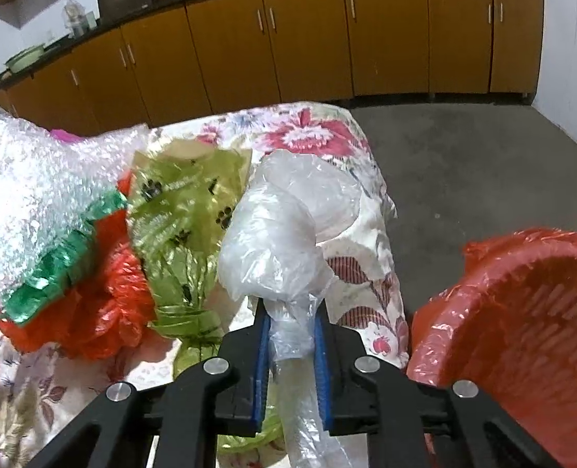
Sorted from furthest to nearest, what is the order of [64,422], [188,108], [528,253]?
[188,108] > [528,253] > [64,422]

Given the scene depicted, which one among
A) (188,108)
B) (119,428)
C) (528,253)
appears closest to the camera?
(119,428)

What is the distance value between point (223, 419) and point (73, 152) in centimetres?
24.4

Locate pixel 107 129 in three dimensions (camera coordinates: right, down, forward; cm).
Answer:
(-110.0, -62.4, 164.4)

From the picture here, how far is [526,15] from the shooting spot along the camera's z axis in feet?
3.394

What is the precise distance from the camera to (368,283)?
7.65 inches

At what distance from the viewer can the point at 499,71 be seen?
4.287ft

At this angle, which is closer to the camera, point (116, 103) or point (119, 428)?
point (119, 428)

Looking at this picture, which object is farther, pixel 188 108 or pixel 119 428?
pixel 188 108

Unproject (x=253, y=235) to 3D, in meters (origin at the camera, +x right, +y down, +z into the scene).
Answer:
(-0.013, 0.000, 0.119)

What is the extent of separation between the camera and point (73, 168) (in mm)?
189

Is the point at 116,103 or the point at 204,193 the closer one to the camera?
the point at 204,193

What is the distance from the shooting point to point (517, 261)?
181 mm

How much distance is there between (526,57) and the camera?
3.958 ft

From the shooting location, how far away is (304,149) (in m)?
0.325

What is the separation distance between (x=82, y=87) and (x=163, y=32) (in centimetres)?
62.4

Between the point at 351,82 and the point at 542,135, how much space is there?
41.26 inches

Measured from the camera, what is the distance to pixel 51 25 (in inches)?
60.81

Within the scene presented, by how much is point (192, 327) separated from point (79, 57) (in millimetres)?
1925

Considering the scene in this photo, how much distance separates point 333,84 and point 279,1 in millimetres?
507

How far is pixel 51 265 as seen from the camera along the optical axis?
13.5 cm

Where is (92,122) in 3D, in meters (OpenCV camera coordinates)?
(-1.208, -0.674, 1.607)

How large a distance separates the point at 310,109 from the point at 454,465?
0.404m
